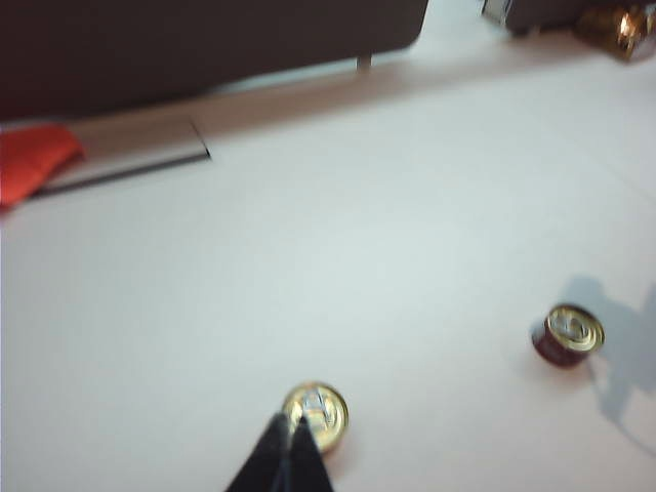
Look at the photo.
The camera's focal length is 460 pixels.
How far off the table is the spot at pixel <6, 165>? ~0.016 m
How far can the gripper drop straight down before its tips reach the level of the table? ~0.309 m
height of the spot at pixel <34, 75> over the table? ~0.083 m
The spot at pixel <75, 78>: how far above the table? ~0.071 m
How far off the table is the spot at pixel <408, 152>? ~0.000 m
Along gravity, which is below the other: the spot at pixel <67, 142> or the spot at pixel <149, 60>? the spot at pixel <67, 142>
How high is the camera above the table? ~0.406 m
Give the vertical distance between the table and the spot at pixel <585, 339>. ~0.041 m
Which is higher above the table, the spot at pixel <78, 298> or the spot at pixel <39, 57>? the spot at pixel <39, 57>
